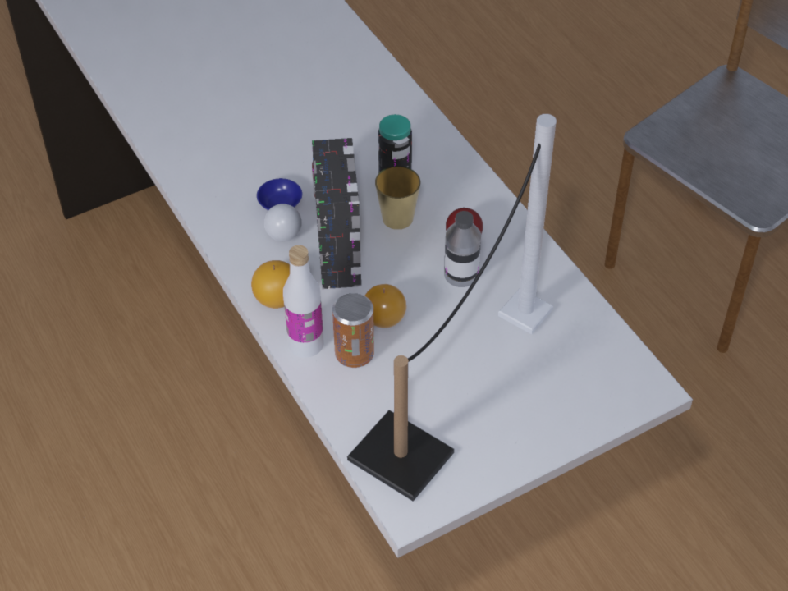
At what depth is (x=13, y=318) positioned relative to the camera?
360.9 cm

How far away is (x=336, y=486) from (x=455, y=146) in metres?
0.988

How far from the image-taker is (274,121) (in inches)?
106.68

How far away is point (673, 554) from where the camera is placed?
3.164m

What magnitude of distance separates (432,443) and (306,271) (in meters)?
0.337

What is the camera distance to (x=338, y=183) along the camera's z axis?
2.301m

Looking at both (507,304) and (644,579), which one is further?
(644,579)

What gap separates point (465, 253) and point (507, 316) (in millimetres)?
130

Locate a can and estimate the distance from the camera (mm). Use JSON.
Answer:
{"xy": [353, 330], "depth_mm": 2245}

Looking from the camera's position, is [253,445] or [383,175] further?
[253,445]

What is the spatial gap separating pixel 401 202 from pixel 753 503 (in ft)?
4.296

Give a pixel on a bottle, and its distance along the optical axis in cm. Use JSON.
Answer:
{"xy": [303, 306], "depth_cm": 223.9}

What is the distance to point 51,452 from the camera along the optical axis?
3.344m

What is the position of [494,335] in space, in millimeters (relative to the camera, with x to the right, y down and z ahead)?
(170, 67, 2371)

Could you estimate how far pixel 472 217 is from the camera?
7.698 ft

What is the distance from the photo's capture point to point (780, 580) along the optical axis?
3121mm

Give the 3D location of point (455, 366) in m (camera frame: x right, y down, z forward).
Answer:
(0.101, 0.118, 2.329)

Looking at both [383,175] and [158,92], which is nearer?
[383,175]

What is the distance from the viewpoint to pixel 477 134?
404.2cm
